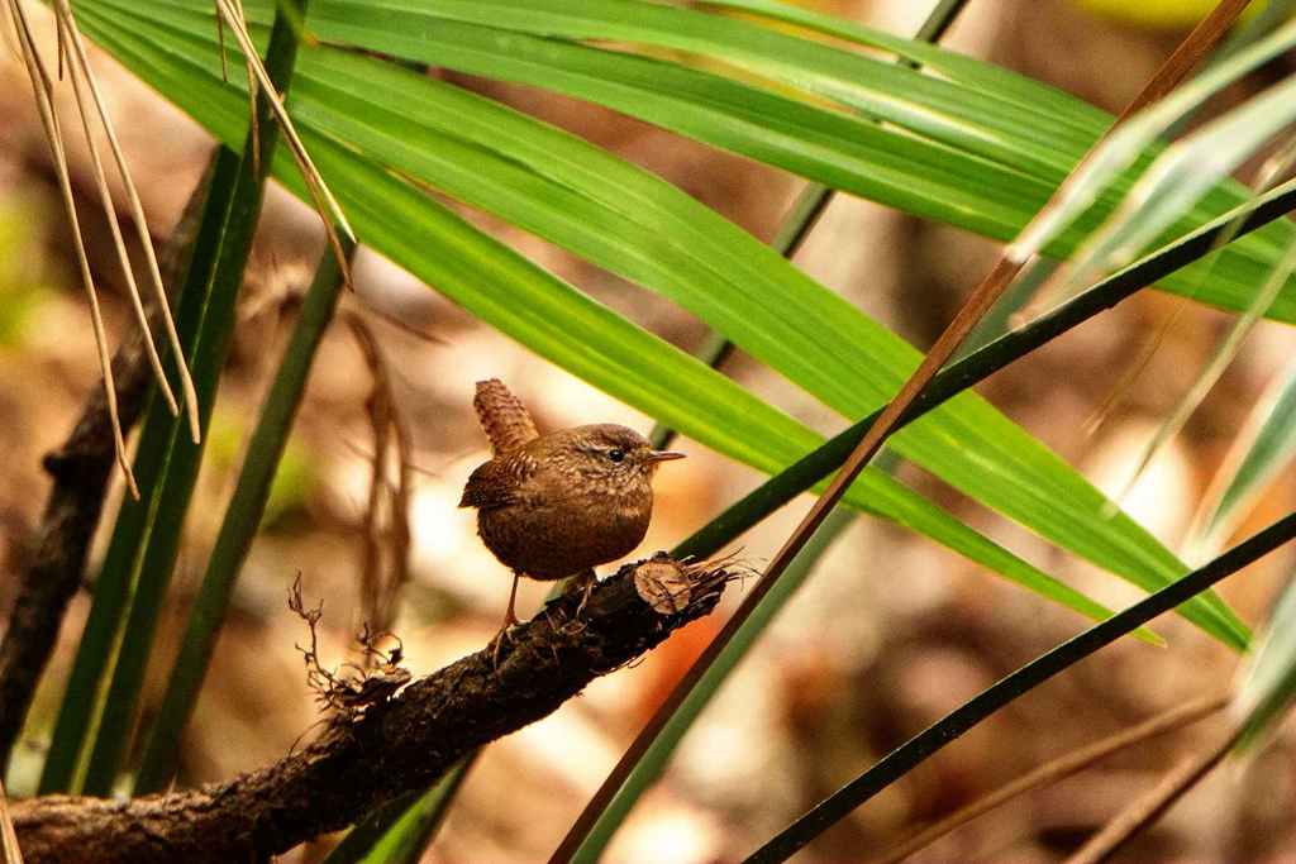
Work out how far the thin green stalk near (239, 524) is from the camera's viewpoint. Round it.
The thin green stalk near (239, 524) appears at a camera distance of 80 centimeters.
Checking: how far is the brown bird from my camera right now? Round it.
The distance between the lens and the brown bird is 85 centimeters.
